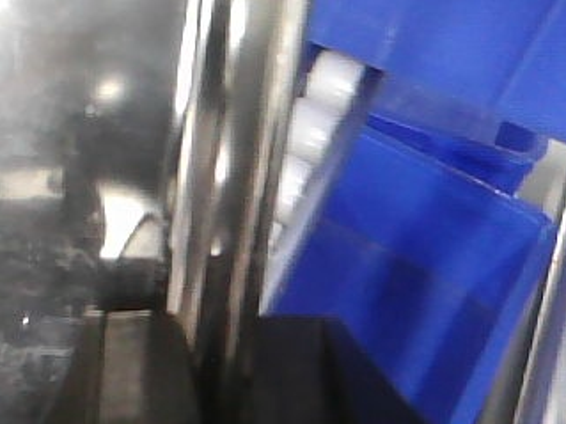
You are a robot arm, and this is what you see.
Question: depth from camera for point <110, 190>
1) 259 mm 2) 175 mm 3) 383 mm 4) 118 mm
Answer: 4

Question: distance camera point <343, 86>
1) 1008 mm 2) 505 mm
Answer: 2

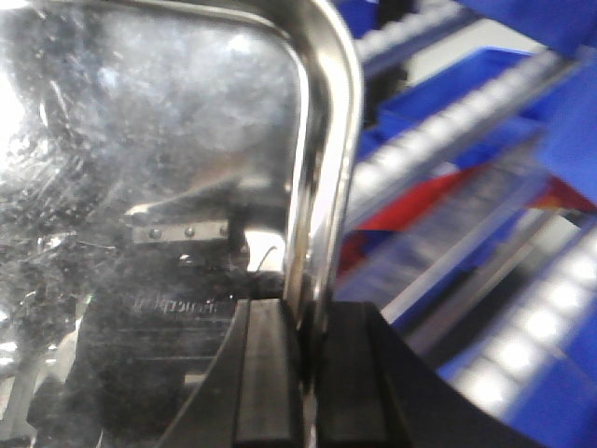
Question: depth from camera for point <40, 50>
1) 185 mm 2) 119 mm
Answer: 2

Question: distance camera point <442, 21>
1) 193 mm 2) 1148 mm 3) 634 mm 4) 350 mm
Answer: 3

